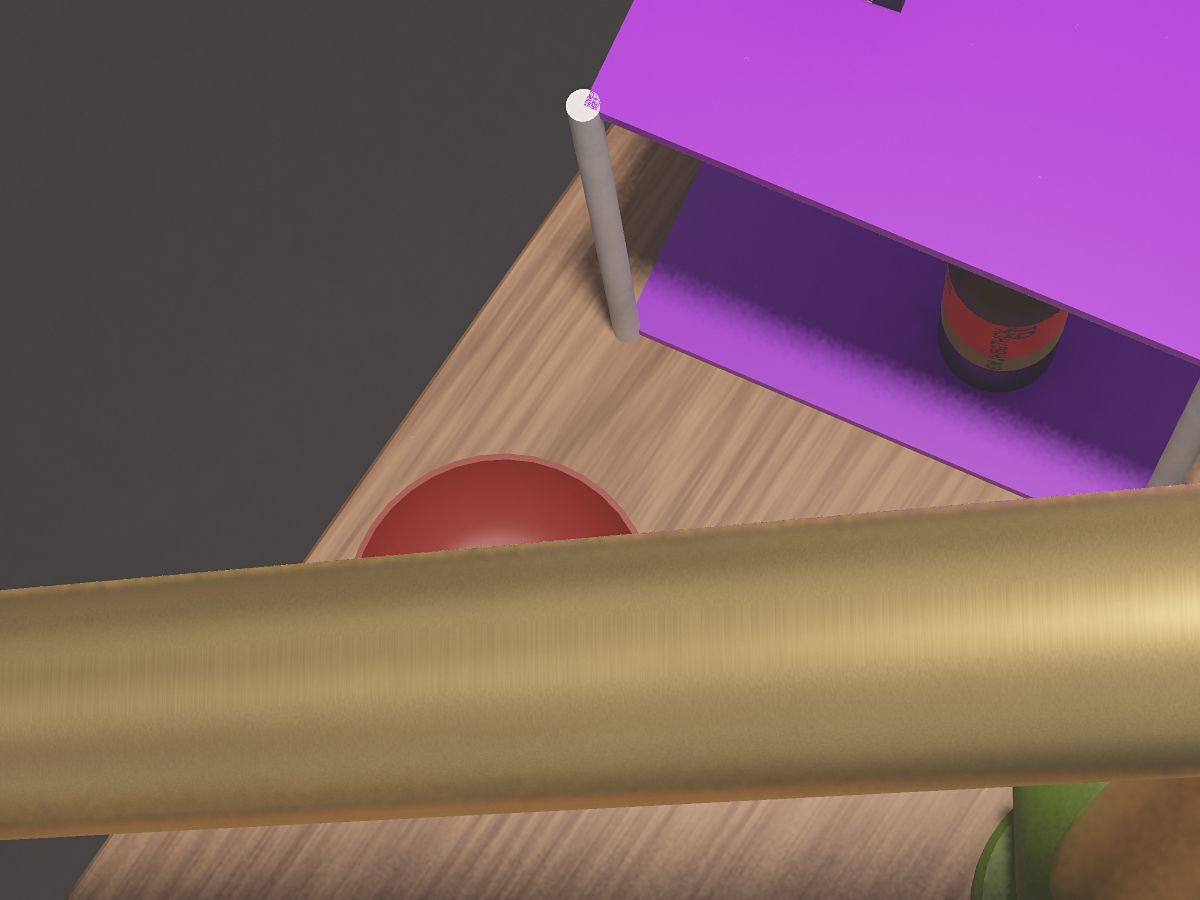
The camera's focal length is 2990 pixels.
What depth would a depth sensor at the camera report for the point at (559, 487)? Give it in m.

roughly 1.46 metres

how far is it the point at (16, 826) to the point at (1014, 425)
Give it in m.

roughly 0.75 metres

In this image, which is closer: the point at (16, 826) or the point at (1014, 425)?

the point at (16, 826)

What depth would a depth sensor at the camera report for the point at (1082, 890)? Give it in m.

roughly 1.20 metres

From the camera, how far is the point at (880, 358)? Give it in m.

roughly 1.49 metres

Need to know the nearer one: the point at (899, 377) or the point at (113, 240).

the point at (899, 377)

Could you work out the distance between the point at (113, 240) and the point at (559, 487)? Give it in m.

roughly 1.04 metres

